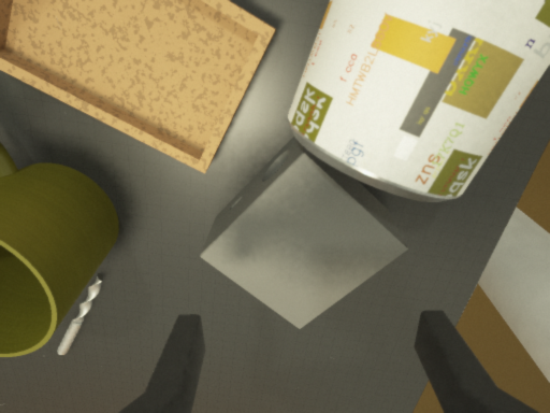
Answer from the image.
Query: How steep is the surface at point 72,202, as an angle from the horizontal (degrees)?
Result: 86
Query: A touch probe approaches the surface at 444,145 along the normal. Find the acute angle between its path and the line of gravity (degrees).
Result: 10
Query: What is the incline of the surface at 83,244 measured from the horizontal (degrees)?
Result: 87
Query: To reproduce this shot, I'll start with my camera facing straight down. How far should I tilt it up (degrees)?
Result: 27
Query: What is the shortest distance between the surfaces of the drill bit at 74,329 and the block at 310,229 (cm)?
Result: 9
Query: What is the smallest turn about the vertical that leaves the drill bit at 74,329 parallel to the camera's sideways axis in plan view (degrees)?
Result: 57
